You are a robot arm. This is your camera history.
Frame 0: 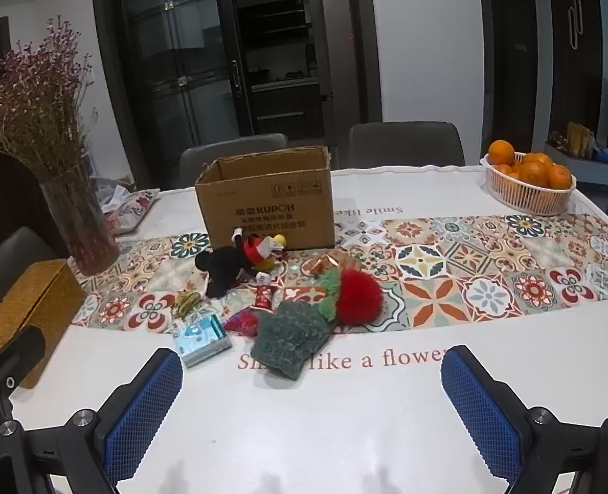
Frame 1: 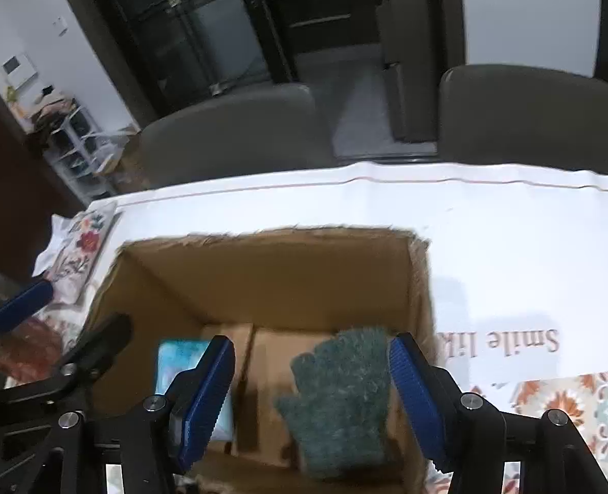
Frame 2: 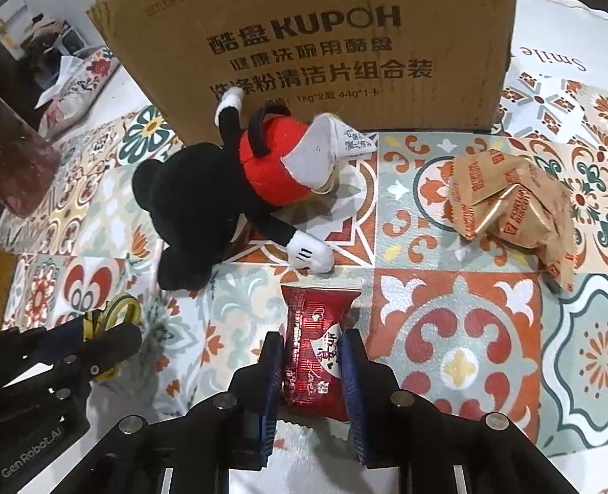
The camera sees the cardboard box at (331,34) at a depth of five inches.
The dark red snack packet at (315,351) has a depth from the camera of four inches.
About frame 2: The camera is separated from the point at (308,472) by five inches.
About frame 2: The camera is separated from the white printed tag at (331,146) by five inches.
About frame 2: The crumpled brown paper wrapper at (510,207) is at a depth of five inches.
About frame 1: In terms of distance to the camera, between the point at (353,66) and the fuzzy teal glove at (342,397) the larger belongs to the point at (353,66).
